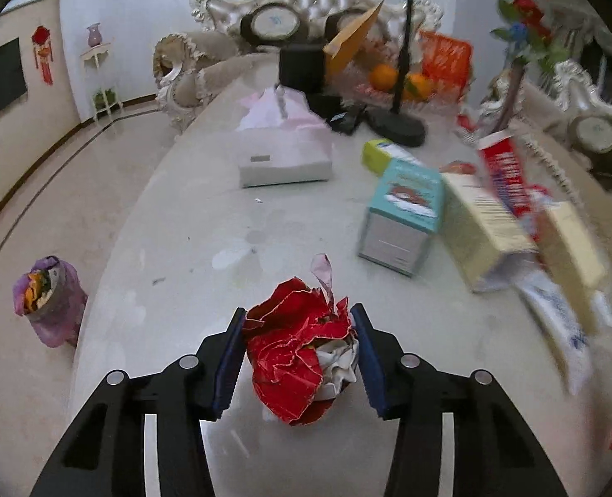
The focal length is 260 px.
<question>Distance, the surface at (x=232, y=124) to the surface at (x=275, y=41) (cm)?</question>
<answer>~131.2 centimeters</answer>
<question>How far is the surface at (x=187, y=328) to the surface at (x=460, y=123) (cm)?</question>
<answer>I'd say 59.5 centimeters.</answer>
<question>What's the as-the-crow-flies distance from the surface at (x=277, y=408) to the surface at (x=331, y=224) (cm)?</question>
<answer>Estimated: 15.5 centimeters.</answer>
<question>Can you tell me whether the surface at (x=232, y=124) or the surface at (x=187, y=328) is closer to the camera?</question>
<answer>Pretty sure it's the surface at (x=187, y=328).</answer>
